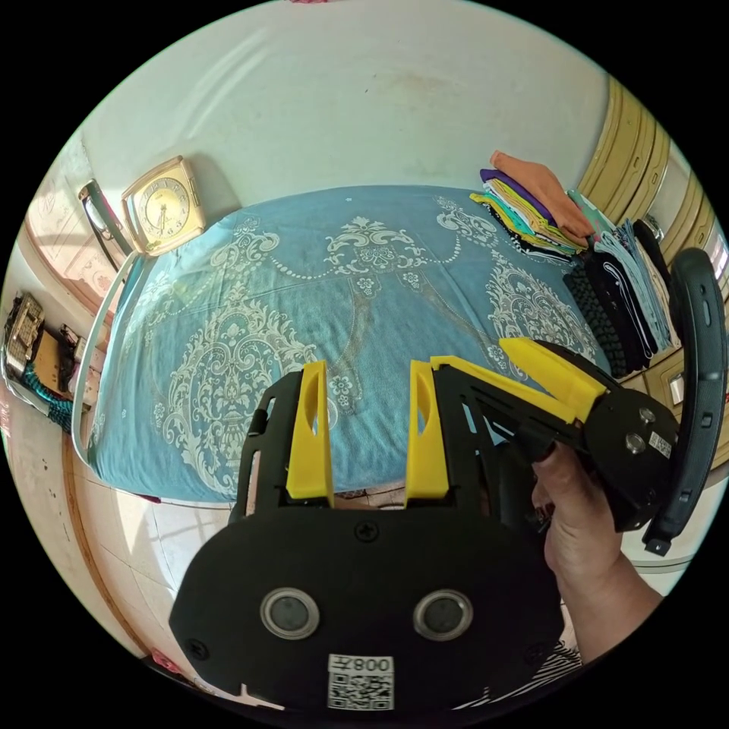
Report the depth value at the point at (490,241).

Maybe 25.9 in.

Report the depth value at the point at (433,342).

Maybe 19.1 in.

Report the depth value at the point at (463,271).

Maybe 22.8 in.

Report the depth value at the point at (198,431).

Maybe 15.4 in.

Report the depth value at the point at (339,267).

Maybe 22.7 in.

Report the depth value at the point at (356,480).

Maybe 14.6 in.

